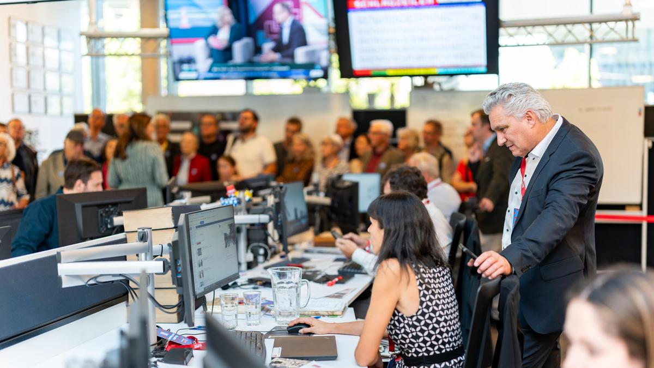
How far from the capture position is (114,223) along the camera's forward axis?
281 cm

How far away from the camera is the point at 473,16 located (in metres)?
6.34

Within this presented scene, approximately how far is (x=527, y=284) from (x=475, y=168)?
13.2 ft

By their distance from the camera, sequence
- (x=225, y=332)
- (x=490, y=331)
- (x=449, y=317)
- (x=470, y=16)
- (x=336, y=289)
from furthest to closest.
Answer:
(x=470, y=16)
(x=336, y=289)
(x=449, y=317)
(x=490, y=331)
(x=225, y=332)

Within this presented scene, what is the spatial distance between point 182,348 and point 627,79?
315 inches

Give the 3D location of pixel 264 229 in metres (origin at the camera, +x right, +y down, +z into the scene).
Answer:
(-0.39, 0.28, 3.99)

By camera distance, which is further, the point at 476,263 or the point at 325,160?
the point at 325,160

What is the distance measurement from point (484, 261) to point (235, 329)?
3.20 feet

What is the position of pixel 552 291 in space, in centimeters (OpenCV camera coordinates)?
(87, 42, 250)

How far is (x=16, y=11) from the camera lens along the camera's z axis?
288 inches

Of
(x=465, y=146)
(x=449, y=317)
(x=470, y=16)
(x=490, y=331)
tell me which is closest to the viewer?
(x=490, y=331)

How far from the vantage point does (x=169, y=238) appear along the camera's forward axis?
100 inches

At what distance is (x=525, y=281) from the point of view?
8.46 feet

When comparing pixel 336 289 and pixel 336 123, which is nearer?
pixel 336 289

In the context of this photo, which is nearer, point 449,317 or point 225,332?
point 225,332

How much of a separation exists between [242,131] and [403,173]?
4.05 m

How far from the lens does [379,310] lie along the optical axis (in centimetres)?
219

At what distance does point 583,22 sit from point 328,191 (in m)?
3.31

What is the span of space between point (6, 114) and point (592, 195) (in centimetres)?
650

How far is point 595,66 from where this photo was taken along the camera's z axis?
8648mm

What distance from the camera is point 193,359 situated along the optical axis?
2.12 m

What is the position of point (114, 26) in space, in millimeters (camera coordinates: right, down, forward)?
(-3310, -2456, 10070)

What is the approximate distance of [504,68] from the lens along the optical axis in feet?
28.7
